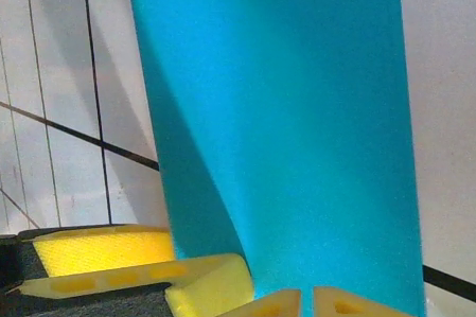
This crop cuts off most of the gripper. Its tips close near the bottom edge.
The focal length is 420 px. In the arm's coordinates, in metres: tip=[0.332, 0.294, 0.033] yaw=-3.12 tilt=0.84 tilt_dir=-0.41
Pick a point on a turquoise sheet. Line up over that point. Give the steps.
Turquoise sheet: pixel (267, 17)
Going straight down, the gripper lands at: (363, 279)
Gap right in the picture ≈ -0.029 m
Gap up in the picture ≈ 0.068 m
Picture right, in the arm's axes = (cos(yaw), sin(yaw)) = (cos(-3.12), sin(-3.12)) = (-1.000, -0.022)
Picture up, in the arm's axes = (-sin(yaw), cos(yaw)) = (0.022, -1.000)
Move = gap right * picture right + gap up * picture up = -0.029 * (-1.000, -0.022) + 0.068 * (0.022, -1.000) = (0.030, -0.067) m
Goal = tip + move = (0.332, 0.294) + (0.030, -0.067) = (0.362, 0.227) m
Distance to move = sqrt(0.030^2 + (-0.067)^2) = 0.073 m
Lined up to begin with (within 0.02 m)? 0.073 >= 0.02, so no
